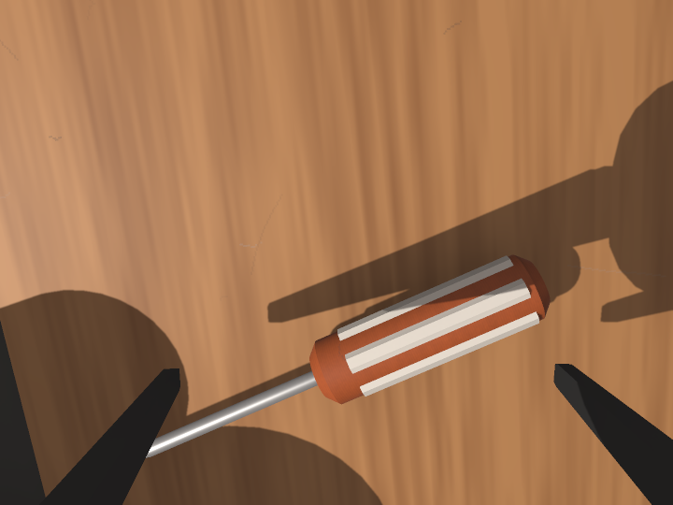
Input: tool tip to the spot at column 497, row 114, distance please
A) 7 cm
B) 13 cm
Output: A
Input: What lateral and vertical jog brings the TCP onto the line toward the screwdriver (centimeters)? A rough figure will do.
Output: 1 cm to the right; 1 cm up
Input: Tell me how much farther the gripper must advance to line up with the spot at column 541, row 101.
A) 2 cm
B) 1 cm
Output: A
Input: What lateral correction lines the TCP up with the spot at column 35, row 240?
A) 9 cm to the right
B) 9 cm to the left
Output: B
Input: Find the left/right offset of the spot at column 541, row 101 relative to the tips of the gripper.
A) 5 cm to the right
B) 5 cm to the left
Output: A
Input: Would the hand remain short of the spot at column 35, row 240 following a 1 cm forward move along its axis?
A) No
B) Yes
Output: B
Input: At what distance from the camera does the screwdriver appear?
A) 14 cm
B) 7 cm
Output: A
